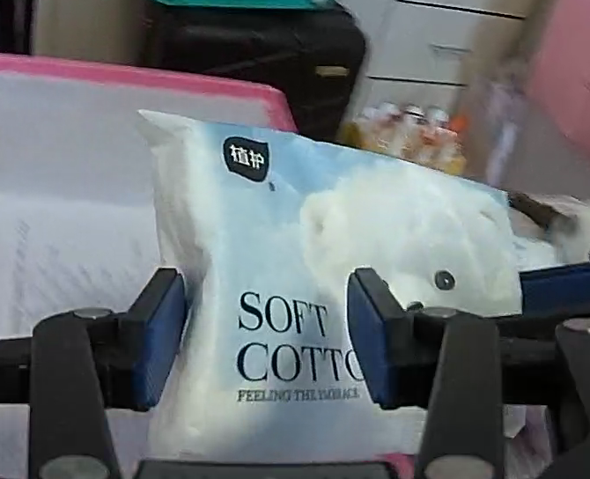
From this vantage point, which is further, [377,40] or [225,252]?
[377,40]

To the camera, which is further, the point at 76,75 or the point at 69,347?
the point at 76,75

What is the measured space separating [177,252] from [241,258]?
0.015 meters

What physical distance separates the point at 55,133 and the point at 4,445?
18.3 centimetres

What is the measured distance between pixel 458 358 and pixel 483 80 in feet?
4.475

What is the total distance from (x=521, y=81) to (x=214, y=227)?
126.7cm

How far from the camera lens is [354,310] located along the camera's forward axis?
14.0cm

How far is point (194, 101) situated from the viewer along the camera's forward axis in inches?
14.53

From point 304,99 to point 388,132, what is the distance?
1.279ft

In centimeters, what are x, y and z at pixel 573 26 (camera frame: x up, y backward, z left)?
(36.4, -106.2, -50.7)

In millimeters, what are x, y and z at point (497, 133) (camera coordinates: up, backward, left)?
(213, -1321, -425)

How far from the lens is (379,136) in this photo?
1.347 metres

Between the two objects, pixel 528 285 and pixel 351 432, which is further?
pixel 528 285

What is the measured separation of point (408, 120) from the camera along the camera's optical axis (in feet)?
4.514

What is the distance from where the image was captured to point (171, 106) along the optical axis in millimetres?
367

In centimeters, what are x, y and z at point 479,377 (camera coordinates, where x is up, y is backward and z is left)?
(-1.9, -8.4, -2.4)

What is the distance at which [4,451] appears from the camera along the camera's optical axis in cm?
27.5

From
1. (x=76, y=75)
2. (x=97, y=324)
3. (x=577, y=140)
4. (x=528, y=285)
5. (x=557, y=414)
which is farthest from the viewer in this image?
(x=577, y=140)

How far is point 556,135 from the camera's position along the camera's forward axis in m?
1.210

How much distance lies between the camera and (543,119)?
124.0 cm

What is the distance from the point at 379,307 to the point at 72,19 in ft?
3.449

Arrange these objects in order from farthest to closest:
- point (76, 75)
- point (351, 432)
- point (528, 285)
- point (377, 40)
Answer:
point (377, 40) > point (76, 75) > point (528, 285) > point (351, 432)

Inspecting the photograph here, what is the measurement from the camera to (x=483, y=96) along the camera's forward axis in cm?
134.6
